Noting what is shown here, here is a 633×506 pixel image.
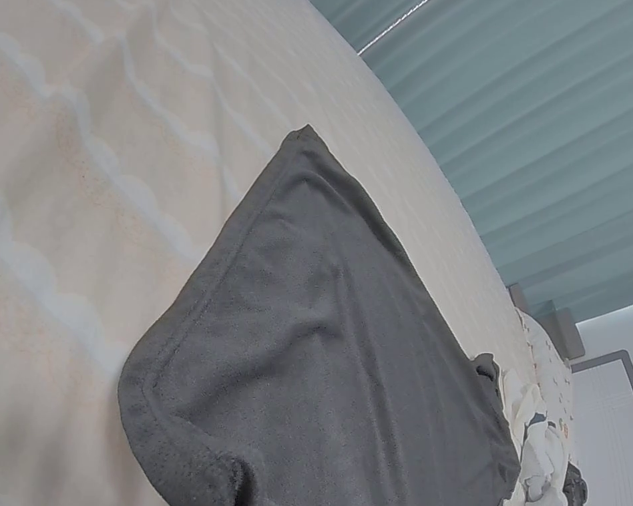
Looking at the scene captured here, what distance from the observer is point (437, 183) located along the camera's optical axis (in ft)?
3.47

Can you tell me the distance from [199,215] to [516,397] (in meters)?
0.75

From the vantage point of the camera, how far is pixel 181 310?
15.3 centimetres

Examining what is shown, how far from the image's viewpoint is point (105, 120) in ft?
0.57

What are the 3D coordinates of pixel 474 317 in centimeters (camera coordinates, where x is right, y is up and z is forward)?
(31.9, -11.4, 68.6)

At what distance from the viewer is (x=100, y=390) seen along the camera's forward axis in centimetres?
10.6

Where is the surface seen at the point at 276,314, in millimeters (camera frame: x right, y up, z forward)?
(-23, -35, 198)

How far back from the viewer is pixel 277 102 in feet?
1.24

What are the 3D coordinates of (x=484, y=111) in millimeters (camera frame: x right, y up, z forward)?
(729, 623, 1487)

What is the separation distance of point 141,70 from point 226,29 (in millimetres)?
219

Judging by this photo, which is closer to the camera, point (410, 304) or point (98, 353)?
point (98, 353)

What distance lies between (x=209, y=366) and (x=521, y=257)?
195.9 centimetres

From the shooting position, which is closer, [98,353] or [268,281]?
[98,353]

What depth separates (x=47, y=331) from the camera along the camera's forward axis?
10.1cm

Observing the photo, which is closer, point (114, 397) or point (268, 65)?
point (114, 397)

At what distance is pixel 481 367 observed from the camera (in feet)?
1.65

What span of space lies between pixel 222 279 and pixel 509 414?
0.73 metres

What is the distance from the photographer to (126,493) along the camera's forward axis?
93 mm

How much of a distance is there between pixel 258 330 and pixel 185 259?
54mm

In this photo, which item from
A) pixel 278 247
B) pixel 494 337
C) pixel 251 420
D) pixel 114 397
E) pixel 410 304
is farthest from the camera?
pixel 494 337

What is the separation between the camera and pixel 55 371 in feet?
0.32

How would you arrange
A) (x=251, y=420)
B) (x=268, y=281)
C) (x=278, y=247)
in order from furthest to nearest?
(x=278, y=247) > (x=268, y=281) > (x=251, y=420)

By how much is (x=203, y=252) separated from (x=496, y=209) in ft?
5.80
